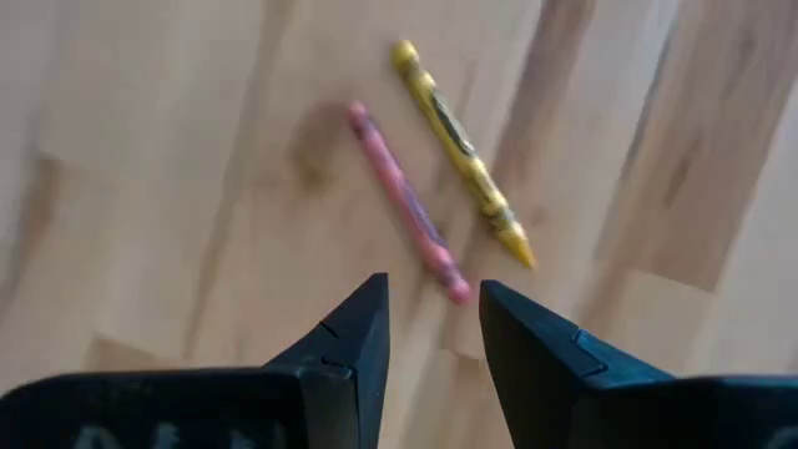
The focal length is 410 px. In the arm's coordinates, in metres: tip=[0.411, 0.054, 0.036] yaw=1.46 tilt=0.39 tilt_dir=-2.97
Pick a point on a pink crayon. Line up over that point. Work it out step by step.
Pink crayon: at (402, 200)
Spot straight below the gripper: (447, 277)
Gap right in the image ≈ -0.016 m
Gap up in the image ≈ 0.028 m
Image right, in the arm's axes = (cos(yaw), sin(yaw)) = (cos(1.46), sin(1.46)) = (0.111, 0.994)
Image up, in the arm's axes = (-sin(yaw), cos(yaw)) = (-0.994, 0.111)
Move = gap right * image right + gap up * image up = -0.016 * (0.111, 0.994) + 0.028 * (-0.994, 0.111) = (-0.030, -0.013) m
New position = tip + move = (0.411, 0.054) + (-0.030, -0.013) = (0.381, 0.041) m
Length of the move = sqrt((-0.030)^2 + (-0.013)^2) = 0.033 m
Lined up before the move (within 0.02 m)? 0.033 >= 0.02, so no
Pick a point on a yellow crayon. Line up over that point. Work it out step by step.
Yellow crayon: at (461, 152)
Spot straight below the gripper: (447, 277)
Gap right in the image ≈ 0.006 m
Gap up in the image ≈ 0.046 m
Image right, in the arm's axes = (cos(yaw), sin(yaw)) = (cos(1.46), sin(1.46)) = (0.111, 0.994)
Image up, in the arm's axes = (-sin(yaw), cos(yaw)) = (-0.994, 0.111)
Move = gap right * image right + gap up * image up = 0.006 * (0.111, 0.994) + 0.046 * (-0.994, 0.111) = (-0.045, 0.011) m
New position = tip + move = (0.411, 0.054) + (-0.045, 0.011) = (0.366, 0.065) m
Length of the move = sqrt((-0.045)^2 + 0.011^2) = 0.046 m
Lined up before the move (within 0.02 m)? 0.046 >= 0.02, so no
